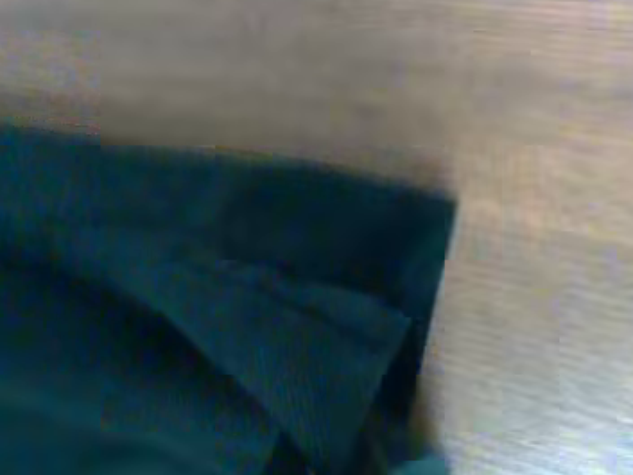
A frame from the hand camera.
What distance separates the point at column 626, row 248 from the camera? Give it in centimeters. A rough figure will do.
15 centimeters.
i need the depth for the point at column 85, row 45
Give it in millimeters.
199 millimeters.
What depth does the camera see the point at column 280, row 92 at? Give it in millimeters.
178 millimeters.
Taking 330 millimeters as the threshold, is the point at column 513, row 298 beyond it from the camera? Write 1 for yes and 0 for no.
0
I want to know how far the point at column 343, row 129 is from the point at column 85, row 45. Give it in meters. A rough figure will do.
0.10 meters.
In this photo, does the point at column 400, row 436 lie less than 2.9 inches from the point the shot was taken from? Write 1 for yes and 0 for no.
0
